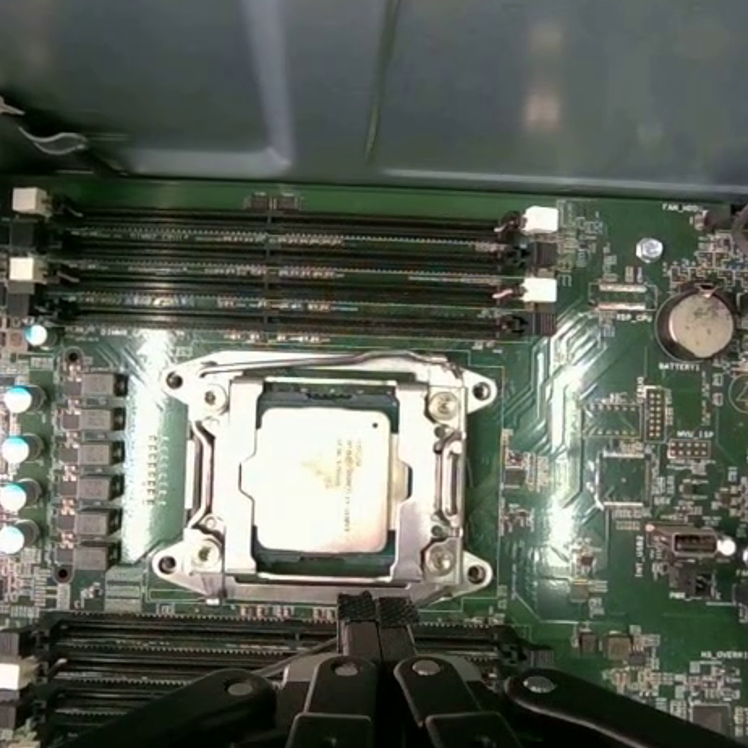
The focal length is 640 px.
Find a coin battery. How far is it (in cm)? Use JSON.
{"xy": [695, 324], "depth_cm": 19.4}
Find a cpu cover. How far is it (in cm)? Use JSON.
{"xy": [242, 462], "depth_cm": 18.9}
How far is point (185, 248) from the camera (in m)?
0.195
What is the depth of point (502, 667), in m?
0.183
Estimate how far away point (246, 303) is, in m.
0.197
